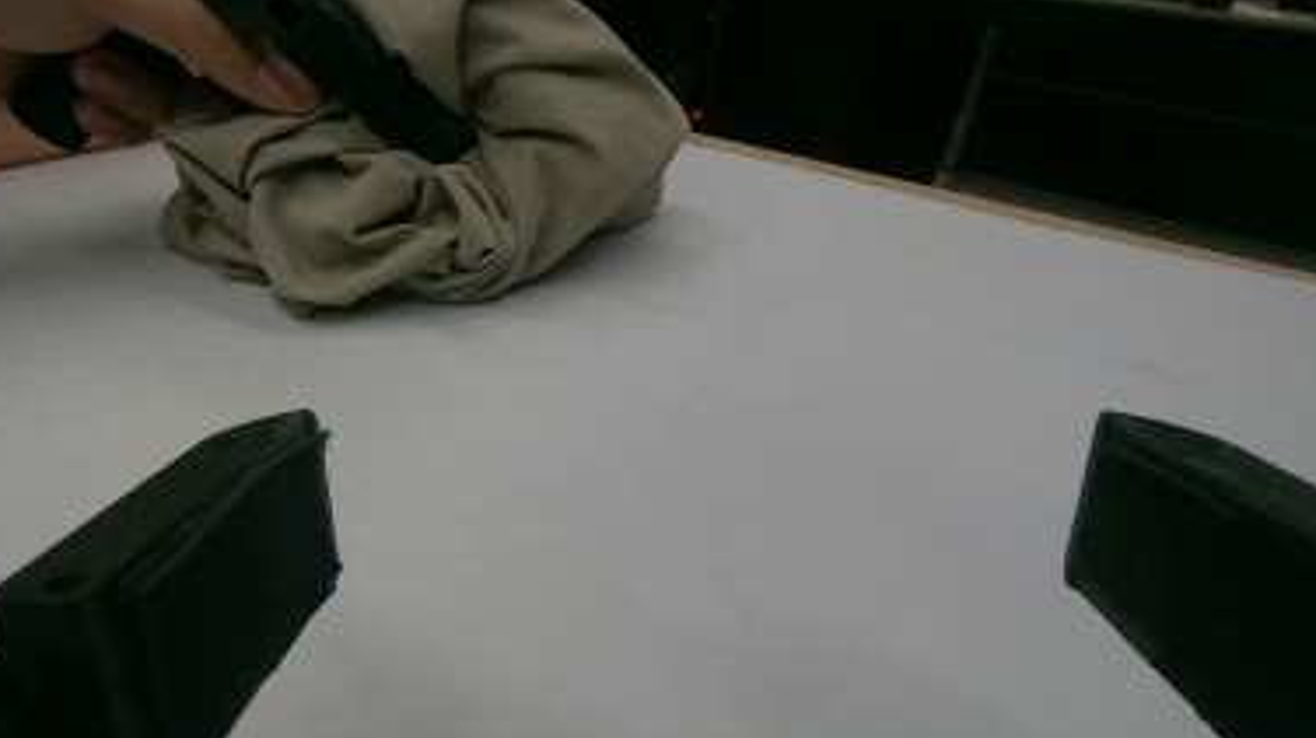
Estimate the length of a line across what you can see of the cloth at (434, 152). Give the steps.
Real size: about 17.6 cm
Edges: (169, 152), (673, 152)
Size in the image = 673 - 169 = 504 px
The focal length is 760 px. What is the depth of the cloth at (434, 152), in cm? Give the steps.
Depth = focal length * real size / size in the image = 760 * 17.6 / 504 = 26.5 cm
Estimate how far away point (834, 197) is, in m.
0.414
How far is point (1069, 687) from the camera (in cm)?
15.8
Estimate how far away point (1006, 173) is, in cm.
144.0
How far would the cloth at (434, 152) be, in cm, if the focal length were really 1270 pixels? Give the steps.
Depth = focal length * real size / size in the image = 1270 * 17.6 / 504 = 44.3 cm
